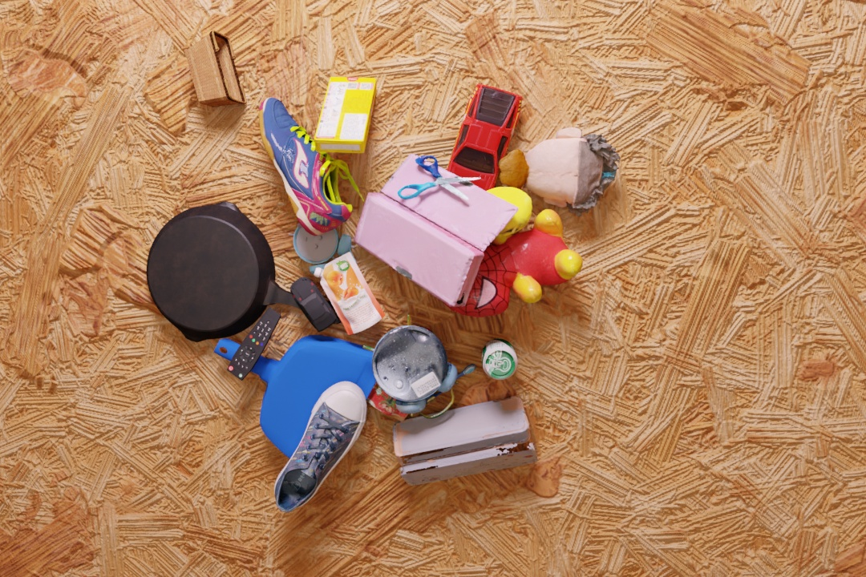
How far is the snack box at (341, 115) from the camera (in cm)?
113.4
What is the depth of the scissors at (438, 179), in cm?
110.8
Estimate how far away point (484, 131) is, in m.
1.109
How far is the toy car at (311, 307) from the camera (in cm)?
118.3
